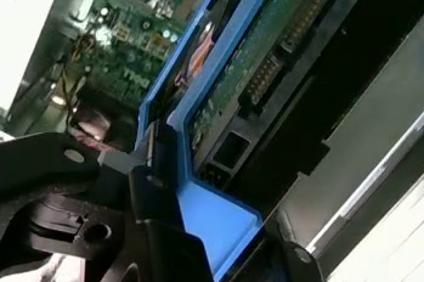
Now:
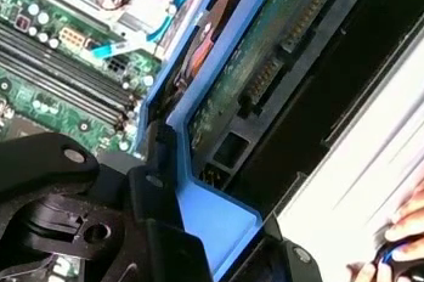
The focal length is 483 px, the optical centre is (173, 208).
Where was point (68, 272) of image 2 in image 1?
hidden
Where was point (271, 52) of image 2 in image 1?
moved
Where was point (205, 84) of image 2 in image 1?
moved
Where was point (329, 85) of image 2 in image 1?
moved
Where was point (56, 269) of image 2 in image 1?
hidden
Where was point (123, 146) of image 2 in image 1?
hidden
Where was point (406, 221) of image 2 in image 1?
out of view
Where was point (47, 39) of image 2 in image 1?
out of view
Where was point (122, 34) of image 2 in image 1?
out of view
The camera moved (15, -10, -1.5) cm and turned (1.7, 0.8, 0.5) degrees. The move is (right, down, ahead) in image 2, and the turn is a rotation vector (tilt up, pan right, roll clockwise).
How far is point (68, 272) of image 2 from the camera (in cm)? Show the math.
Match in image 1: hidden, so can't triangulate
Estimated depth ≈ 50.1 cm
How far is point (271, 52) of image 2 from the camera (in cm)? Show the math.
Match in image 1: it moved, so can't triangulate
Estimated depth ≈ 12.9 cm
